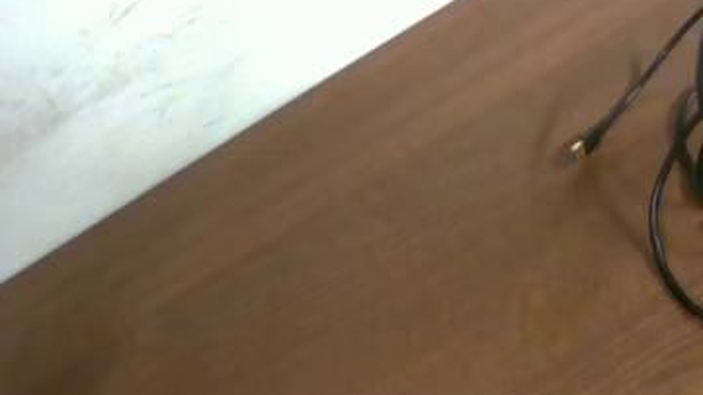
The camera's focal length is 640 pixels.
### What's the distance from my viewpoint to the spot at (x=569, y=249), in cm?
45.8

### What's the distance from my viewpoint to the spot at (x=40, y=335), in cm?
63.0

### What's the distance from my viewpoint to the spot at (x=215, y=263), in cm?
58.9

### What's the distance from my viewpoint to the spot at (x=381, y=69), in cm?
64.4

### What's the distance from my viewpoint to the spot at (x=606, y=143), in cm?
49.5

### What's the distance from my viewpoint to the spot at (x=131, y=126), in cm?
63.0

